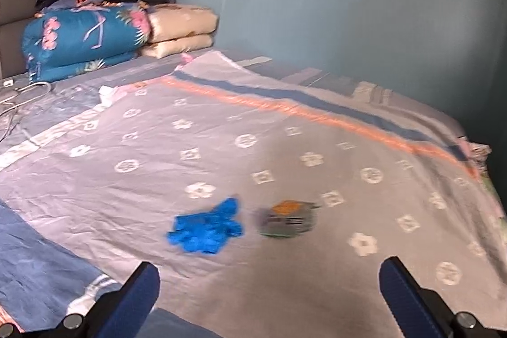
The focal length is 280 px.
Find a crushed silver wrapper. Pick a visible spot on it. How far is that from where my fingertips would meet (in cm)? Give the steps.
Where the fingertips would meet: pixel (268, 257), depth ≈ 13.1 cm
Crushed silver wrapper: pixel (285, 220), depth ≈ 38.5 cm
Forward = object depth − fingertip depth = 38.5 − 13.1 = 25.4 cm
Right of the fingertips ≈ 2.4 cm
Down from the fingertips ≈ 1.4 cm
Distance = √(forward² + right² + down²) = √(25.4² + 2.4² + 1.4²) = 25.6 cm
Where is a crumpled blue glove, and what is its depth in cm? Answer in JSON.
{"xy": [206, 229], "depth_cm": 34.8}
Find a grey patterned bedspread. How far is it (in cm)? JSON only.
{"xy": [314, 132], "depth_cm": 67.4}
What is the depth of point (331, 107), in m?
0.796
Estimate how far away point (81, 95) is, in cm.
79.3
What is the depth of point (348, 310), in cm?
30.7
